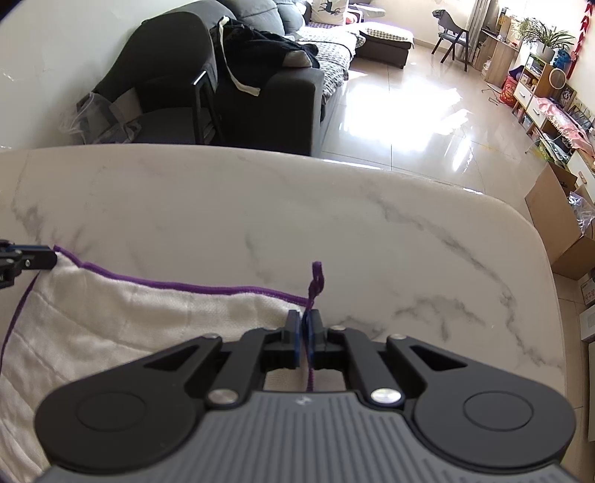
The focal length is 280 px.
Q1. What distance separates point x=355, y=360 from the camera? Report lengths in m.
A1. About 0.074 m.

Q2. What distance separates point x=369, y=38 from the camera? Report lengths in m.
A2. About 2.169 m.

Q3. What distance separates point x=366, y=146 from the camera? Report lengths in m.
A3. About 1.524 m.

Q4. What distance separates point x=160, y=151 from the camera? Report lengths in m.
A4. About 0.274 m.

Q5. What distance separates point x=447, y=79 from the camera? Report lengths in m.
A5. About 2.438 m.

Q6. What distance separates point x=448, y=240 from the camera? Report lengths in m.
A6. About 0.218 m.

